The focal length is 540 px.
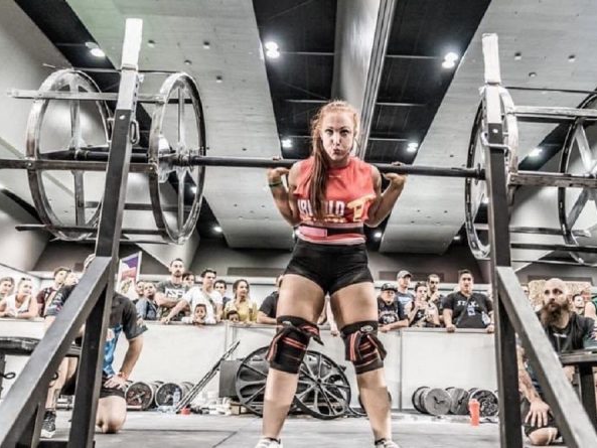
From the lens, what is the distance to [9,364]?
21.1 ft

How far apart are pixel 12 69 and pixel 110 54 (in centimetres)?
135

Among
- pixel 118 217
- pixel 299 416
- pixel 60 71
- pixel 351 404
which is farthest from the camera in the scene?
pixel 351 404

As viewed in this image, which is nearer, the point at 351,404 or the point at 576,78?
the point at 351,404

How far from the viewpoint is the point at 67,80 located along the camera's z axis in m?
2.51

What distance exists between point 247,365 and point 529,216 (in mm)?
10120

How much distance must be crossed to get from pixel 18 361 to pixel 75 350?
4725 millimetres

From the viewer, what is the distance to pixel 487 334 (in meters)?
6.31

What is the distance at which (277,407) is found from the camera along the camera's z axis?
1.88 metres

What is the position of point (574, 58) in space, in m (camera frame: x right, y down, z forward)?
(3.73, -2.24, 7.08)

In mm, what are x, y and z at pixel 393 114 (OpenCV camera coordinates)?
(1480, -1714, 8368)

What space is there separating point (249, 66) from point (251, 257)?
10.9m

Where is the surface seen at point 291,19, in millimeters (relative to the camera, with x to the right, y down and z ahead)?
(-94, -2892, 7687)

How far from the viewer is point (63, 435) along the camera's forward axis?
374 centimetres

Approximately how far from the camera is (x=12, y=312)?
7.06 meters

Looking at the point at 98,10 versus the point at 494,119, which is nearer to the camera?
the point at 494,119

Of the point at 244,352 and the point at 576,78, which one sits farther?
the point at 576,78

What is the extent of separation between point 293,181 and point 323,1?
6.12 meters

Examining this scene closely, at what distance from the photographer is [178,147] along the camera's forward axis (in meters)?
2.42

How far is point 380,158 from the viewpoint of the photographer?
33.5ft

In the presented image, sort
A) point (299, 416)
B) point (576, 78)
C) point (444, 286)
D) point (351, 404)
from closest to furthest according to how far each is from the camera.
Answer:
point (299, 416) < point (351, 404) < point (576, 78) < point (444, 286)

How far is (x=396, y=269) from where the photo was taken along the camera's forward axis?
57.0 feet

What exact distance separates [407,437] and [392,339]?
289cm
